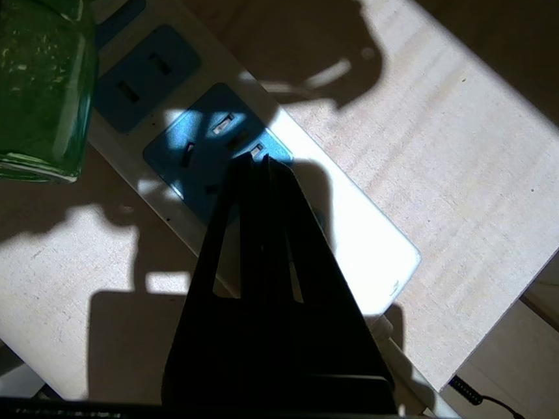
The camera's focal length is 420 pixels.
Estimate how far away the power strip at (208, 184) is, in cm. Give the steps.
Real size ≈ 5.2 cm
Edges: (167, 224), (284, 112)
Size in the image = sqrt((284 - 167)^2 + (224 - 112)^2) = 162 px
Depth = focal length * real size / size in the image = 420 * 5.2 / 162 = 13.5 cm
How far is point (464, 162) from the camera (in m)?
0.173
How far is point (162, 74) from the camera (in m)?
0.135
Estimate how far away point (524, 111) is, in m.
0.174
